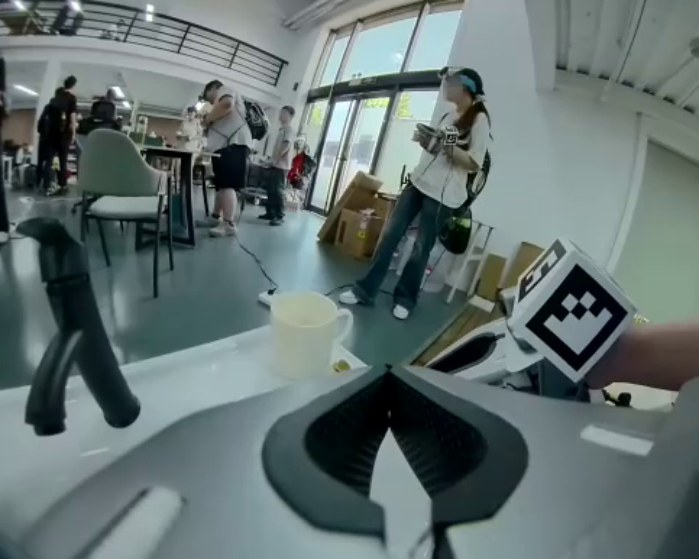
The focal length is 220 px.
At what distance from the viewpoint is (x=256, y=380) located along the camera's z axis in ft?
0.883

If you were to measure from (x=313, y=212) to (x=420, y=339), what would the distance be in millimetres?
3786

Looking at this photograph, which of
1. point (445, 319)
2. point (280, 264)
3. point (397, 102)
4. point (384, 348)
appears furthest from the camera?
point (397, 102)

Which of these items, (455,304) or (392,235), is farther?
(455,304)

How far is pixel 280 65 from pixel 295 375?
7.062 metres

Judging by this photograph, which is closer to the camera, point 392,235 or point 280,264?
point 392,235

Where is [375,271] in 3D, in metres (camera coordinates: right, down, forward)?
(0.173, -0.053, 1.456)

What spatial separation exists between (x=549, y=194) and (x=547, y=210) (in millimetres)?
163

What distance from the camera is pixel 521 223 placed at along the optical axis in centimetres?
171.9

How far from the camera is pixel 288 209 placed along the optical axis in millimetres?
4072

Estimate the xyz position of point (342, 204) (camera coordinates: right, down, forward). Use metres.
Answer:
(-0.096, -0.844, 2.402)

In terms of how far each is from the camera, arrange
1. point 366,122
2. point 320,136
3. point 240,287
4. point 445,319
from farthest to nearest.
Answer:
point 320,136 > point 366,122 > point 445,319 > point 240,287

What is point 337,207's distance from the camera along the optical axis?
2.449 m

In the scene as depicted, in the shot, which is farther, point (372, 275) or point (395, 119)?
point (395, 119)

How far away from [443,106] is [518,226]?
170.7cm

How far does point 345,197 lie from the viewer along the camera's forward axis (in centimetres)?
236.7

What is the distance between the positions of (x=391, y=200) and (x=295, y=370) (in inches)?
94.62

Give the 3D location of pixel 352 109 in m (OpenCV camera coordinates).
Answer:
(-0.051, -3.043, 3.278)

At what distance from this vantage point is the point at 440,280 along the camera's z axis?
1.958 m

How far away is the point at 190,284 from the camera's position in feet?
3.981

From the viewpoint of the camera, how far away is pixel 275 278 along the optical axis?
1546 millimetres

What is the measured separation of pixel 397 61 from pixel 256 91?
3555 millimetres

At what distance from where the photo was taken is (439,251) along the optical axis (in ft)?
6.154
